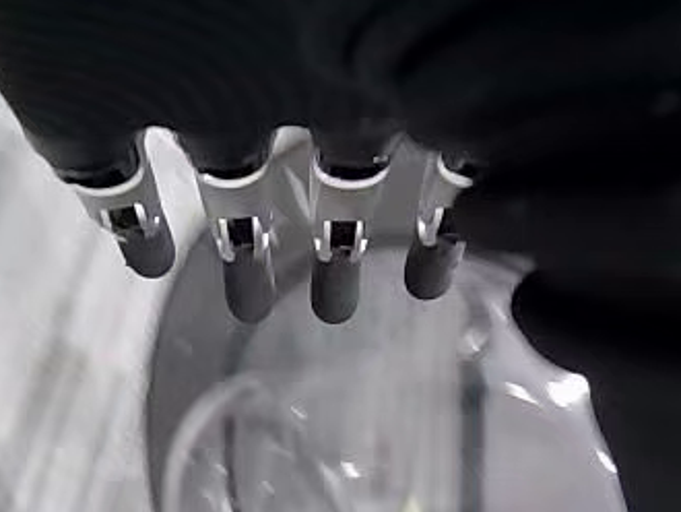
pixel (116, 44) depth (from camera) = 7.9 centimetres
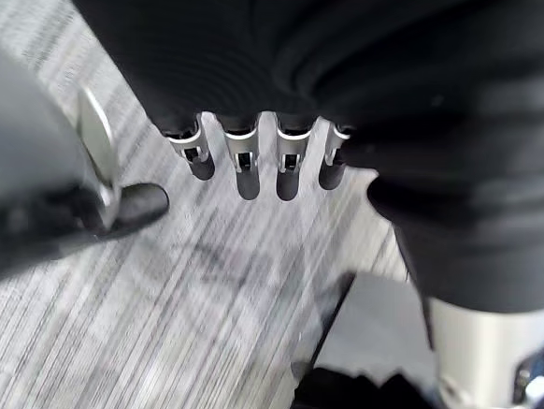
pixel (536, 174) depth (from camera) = 4.8 centimetres
